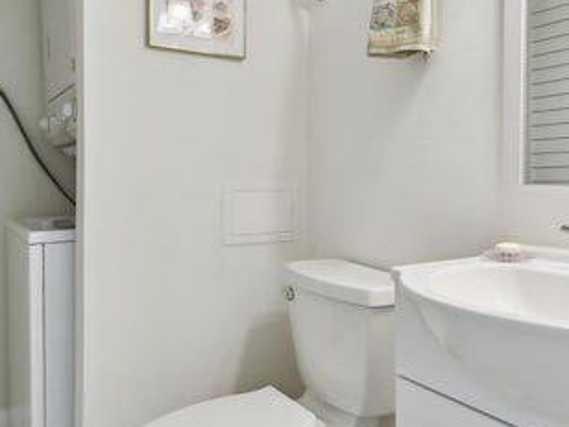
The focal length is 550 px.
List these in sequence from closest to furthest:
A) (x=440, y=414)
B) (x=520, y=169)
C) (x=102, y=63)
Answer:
(x=440, y=414) → (x=520, y=169) → (x=102, y=63)

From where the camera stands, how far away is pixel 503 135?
128 cm

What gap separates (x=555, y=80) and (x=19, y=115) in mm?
2084

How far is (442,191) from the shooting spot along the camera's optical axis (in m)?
1.45

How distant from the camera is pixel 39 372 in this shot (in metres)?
1.72

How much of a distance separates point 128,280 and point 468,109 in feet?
3.60

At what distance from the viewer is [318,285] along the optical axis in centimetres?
151

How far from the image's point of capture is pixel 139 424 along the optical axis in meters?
1.76

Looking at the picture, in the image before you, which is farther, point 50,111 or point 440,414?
point 50,111

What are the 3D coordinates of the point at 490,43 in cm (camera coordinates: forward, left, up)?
(130, -51, 42)

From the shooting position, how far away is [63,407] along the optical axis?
1768mm

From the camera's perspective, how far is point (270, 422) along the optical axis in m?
1.44

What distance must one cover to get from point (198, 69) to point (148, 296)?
73cm

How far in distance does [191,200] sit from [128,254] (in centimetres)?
25

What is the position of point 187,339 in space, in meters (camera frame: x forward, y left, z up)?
(1.83, 0.30, -0.40)

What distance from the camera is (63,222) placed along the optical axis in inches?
76.7

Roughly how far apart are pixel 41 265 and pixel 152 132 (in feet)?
1.66

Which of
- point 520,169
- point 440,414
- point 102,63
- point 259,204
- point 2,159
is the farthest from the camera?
point 2,159

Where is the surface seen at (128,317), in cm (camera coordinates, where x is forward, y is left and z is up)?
(172, 46, -31)

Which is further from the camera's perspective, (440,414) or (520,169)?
(520,169)

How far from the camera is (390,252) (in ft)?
5.38

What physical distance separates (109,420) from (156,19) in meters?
1.20
